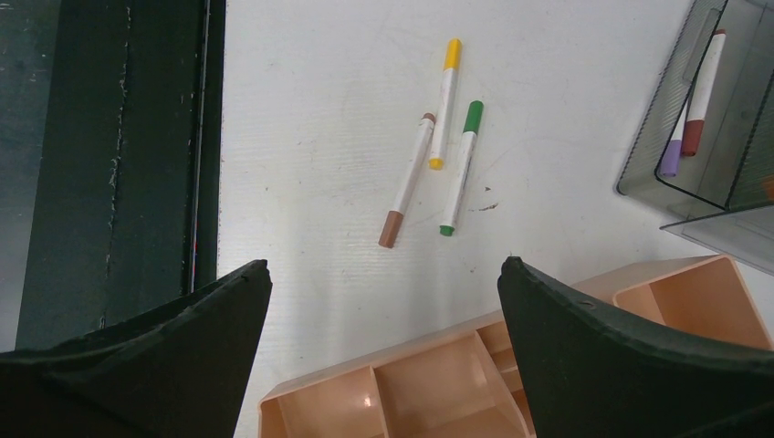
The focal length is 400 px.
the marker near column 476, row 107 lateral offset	8.0 centimetres right
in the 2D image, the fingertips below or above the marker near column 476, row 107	below
